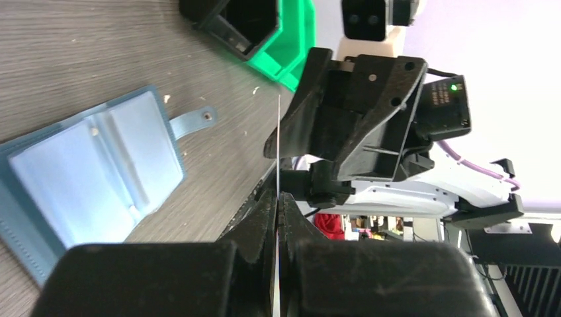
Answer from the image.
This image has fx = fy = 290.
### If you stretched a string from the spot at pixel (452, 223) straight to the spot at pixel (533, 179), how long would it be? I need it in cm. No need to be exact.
About 40 cm

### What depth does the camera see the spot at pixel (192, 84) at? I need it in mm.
About 330 mm

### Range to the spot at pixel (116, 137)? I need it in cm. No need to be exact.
About 22 cm

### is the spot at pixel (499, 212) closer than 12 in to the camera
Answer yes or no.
No

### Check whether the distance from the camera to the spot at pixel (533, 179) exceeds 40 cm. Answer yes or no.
Yes

